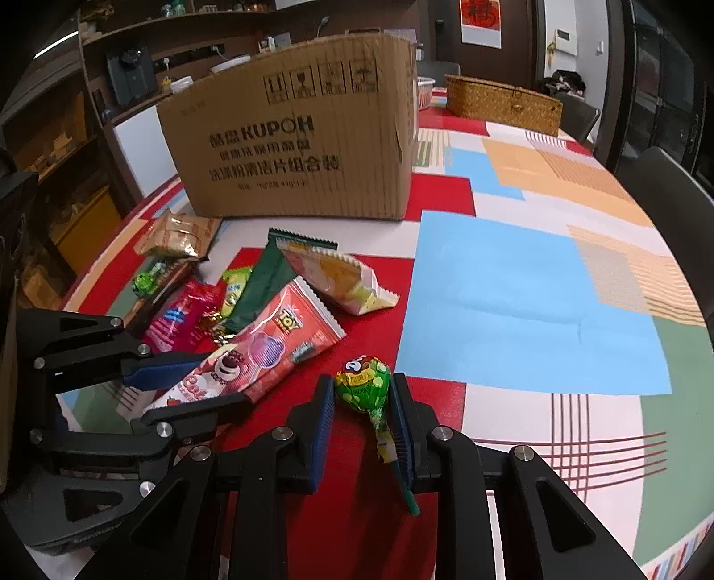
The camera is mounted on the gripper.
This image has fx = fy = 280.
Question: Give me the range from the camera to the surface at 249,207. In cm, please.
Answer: 24.0

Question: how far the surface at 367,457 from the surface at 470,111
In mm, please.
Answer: 612

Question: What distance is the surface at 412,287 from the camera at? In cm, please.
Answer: 17.7

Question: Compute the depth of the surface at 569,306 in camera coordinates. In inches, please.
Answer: 6.0

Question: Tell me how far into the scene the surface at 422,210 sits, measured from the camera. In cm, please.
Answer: 23.1

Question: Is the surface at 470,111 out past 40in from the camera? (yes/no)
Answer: no

